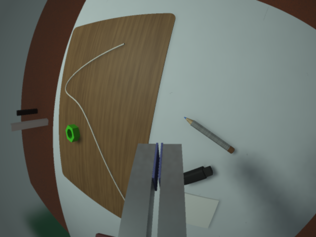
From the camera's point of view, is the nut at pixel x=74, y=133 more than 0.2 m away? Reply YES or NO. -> YES
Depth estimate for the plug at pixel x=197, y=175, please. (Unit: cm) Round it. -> Around 20 cm
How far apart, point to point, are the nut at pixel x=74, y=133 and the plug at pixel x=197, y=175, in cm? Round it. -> Around 29 cm
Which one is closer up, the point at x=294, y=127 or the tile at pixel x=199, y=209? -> The point at x=294, y=127
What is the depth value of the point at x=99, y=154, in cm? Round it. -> Around 31 cm
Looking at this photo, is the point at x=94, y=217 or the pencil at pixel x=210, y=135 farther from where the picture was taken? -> The point at x=94, y=217
